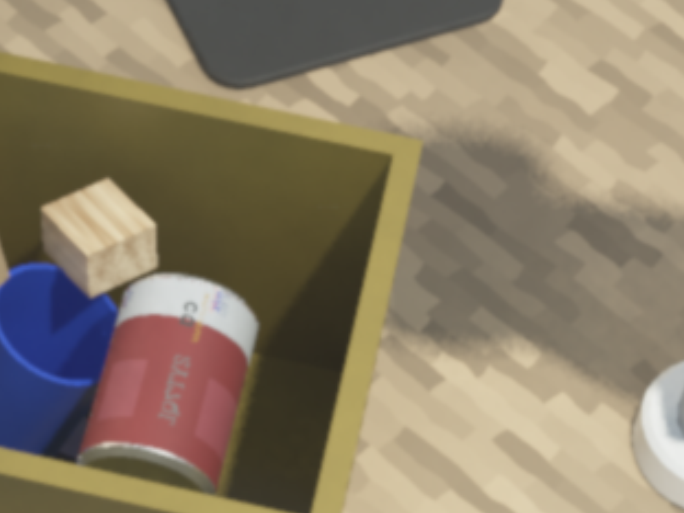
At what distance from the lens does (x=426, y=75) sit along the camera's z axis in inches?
66.60

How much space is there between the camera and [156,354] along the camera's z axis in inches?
51.37

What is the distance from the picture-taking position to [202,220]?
1.446 meters

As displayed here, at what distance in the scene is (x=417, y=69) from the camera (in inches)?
66.70

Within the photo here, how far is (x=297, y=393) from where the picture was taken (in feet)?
5.019

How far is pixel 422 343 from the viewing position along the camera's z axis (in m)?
1.565

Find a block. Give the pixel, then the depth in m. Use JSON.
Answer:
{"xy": [99, 237], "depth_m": 1.361}
